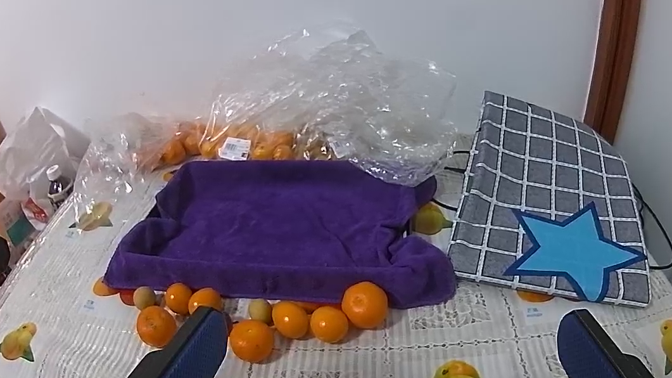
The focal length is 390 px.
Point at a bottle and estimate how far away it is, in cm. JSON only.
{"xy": [59, 188], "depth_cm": 52.1}
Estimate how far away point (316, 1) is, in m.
0.576
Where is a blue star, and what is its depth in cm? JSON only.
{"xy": [573, 248], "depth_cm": 40.7}
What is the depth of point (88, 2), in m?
0.517
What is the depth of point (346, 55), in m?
0.597
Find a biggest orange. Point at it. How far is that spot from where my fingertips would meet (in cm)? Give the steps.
Where the fingertips would meet: at (397, 305), depth ≈ 12.9 cm
Biggest orange: at (365, 303), depth ≈ 34.0 cm
Forward = object depth - fingertip depth = 34.0 - 12.9 = 21.1 cm
Right of the fingertips ≈ -2.6 cm
Down from the fingertips ≈ 5.7 cm
Total distance = sqrt(forward^2 + right^2 + down^2) = sqrt(21.1^2 + (-2.6)^2 + 5.7^2) = 22.0 cm
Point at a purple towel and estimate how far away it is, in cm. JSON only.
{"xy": [302, 231], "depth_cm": 45.6}
